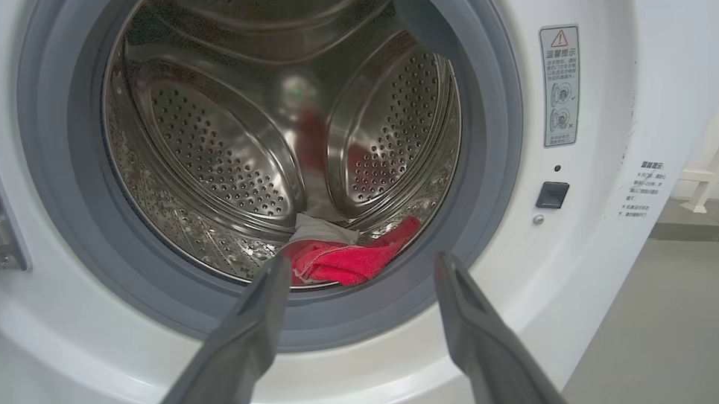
**If you stretched a string from the spot at (39, 270) straight to the spot at (448, 42), how long would it be? (Unit: m)**
0.340m

**Depth of the spot at (316, 146) from the viewer? (Unit: m)**
0.626m

**Would the spot at (527, 47) be more than 0.39m from the camera in this shot?**
no

